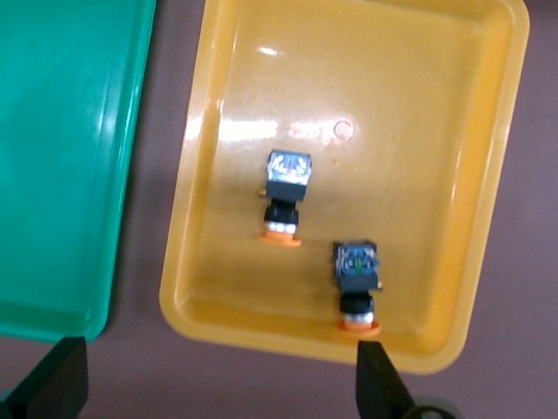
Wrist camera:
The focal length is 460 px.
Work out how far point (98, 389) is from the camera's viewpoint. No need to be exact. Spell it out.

Forty-two centimetres.

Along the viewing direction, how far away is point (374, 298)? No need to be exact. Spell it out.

Forty-three centimetres.

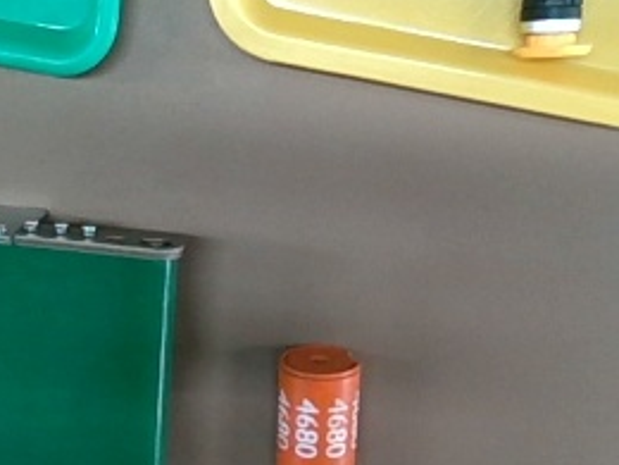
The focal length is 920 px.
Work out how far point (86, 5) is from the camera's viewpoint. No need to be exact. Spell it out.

Forty-nine centimetres.

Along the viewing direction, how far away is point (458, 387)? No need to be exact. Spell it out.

Fifty-three centimetres.

